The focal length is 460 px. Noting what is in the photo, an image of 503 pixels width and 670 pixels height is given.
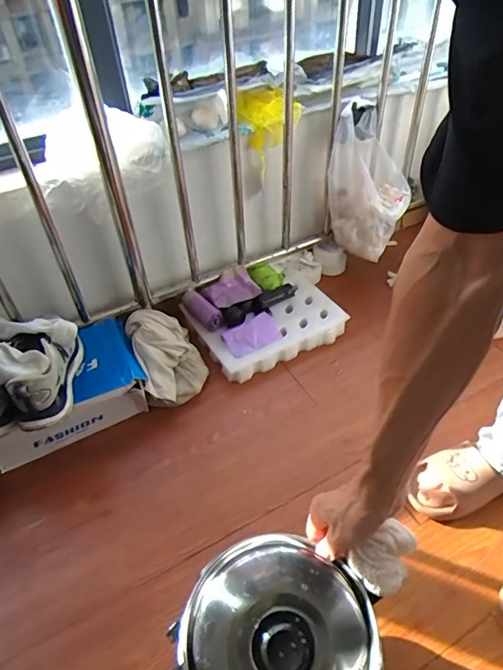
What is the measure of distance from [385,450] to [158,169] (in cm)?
72.2

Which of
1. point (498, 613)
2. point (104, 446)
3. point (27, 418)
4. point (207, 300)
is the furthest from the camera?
point (207, 300)

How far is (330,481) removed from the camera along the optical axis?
848 millimetres

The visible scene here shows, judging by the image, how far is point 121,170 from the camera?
87.3 cm

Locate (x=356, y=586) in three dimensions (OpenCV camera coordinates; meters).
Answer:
(0.117, 0.280, 0.513)

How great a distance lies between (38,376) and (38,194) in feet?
1.097

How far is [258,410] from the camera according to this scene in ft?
3.204

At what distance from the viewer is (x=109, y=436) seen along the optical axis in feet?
3.059

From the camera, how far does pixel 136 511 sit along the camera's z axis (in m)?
0.818

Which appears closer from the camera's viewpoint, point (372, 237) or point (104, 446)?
point (104, 446)

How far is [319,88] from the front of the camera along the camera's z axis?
105.9cm

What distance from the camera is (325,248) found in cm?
126.5

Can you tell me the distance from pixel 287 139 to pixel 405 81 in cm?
40.0

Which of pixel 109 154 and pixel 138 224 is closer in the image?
pixel 109 154

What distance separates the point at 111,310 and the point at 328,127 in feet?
2.236

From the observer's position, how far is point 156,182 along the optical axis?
3.083ft

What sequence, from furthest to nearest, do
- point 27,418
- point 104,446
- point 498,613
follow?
point 104,446
point 27,418
point 498,613

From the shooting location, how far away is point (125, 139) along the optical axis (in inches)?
34.87

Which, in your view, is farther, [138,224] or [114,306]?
[114,306]

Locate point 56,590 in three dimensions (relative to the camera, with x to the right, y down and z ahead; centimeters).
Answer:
(-30.7, 40.3, 72.6)

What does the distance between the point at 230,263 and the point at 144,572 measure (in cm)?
72.1

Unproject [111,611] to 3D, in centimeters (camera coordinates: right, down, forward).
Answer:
(-21.5, 42.3, 70.3)

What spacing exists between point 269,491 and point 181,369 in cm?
31.7
